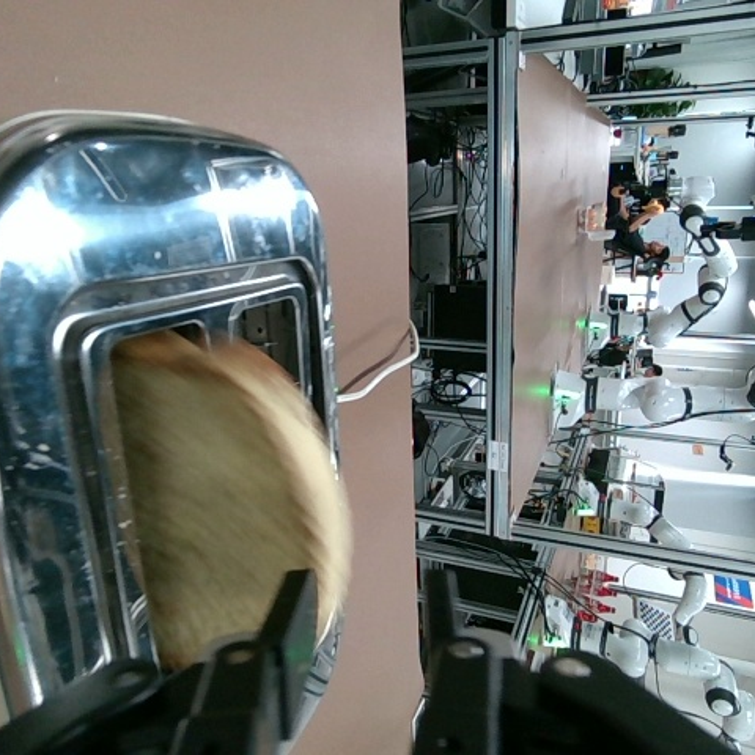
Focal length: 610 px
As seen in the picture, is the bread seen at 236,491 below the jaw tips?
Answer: No.
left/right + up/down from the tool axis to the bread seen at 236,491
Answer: Left by 1.5 inches, up by 1.1 inches.
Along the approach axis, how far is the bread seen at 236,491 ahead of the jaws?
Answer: 0.3 inches.
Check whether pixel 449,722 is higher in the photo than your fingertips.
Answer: No.
